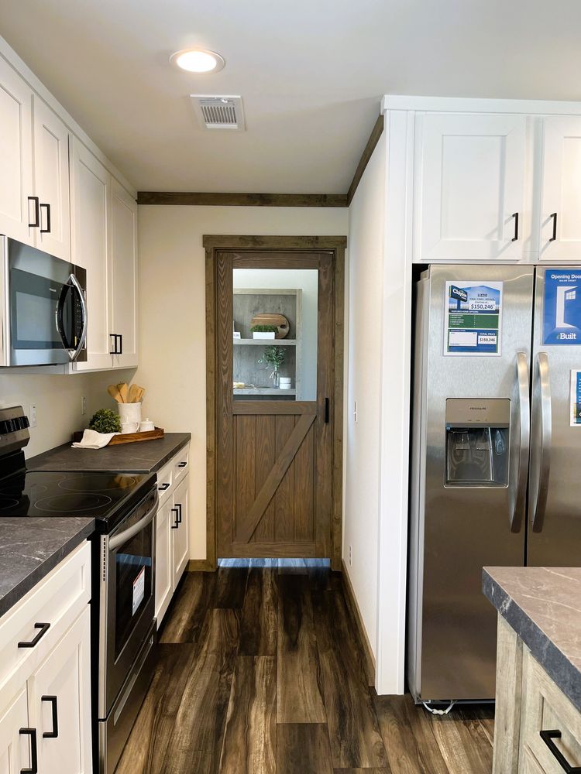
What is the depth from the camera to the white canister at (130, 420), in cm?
324.0
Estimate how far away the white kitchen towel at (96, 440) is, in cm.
297.3
